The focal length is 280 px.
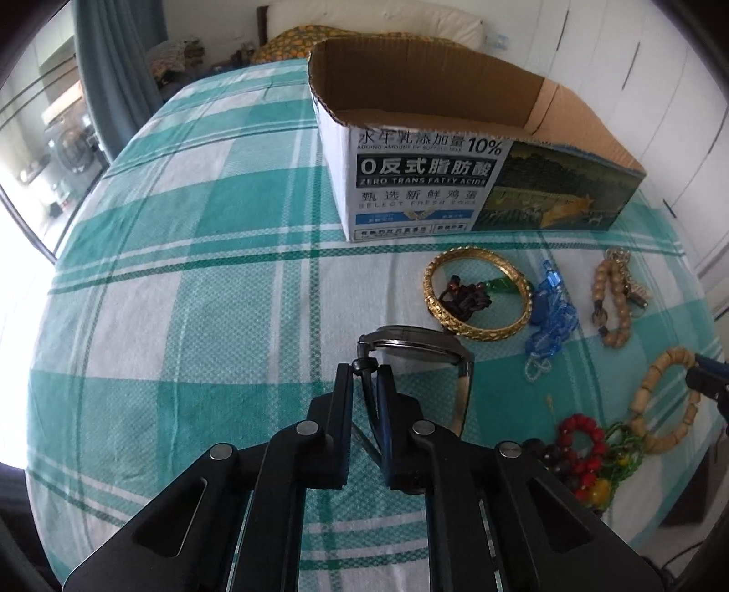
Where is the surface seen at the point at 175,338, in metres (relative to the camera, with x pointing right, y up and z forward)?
(-0.107, -0.021, 0.135)

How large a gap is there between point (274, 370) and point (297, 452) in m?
0.069

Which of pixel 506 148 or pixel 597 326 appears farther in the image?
pixel 597 326

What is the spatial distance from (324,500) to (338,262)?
0.128 m

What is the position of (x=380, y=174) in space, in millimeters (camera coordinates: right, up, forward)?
(9, 62, 128)

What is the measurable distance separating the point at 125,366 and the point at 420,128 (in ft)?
0.681

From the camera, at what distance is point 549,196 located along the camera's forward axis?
15.2 cm

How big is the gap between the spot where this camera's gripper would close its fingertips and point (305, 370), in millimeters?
27

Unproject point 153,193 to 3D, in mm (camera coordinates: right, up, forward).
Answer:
(-196, 102, 197)

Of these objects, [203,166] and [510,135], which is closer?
[203,166]

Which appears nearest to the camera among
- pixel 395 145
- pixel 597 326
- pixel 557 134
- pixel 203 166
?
pixel 395 145

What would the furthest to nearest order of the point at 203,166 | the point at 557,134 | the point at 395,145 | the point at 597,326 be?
the point at 557,134, the point at 203,166, the point at 597,326, the point at 395,145

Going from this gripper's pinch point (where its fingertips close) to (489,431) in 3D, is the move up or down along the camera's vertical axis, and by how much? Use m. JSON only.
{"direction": "down", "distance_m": 0.030}

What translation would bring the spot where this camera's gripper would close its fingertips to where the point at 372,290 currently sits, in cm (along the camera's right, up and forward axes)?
(0.6, 4.1, 2.6)

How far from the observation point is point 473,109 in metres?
0.262

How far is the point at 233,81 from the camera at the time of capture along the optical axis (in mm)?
366

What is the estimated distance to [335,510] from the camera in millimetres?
100

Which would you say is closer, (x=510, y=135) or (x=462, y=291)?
(x=462, y=291)

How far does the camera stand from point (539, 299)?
14.8 cm

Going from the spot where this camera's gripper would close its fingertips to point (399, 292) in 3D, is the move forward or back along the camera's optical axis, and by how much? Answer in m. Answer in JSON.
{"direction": "forward", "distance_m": 0.026}

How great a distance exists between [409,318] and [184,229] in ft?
0.562

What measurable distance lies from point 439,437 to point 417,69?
319 millimetres

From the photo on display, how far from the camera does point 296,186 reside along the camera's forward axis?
19.8 centimetres

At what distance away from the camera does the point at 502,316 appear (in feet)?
0.496

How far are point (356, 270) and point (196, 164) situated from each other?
0.204m

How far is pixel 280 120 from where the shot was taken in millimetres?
257

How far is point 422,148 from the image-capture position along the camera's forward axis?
0.379 ft
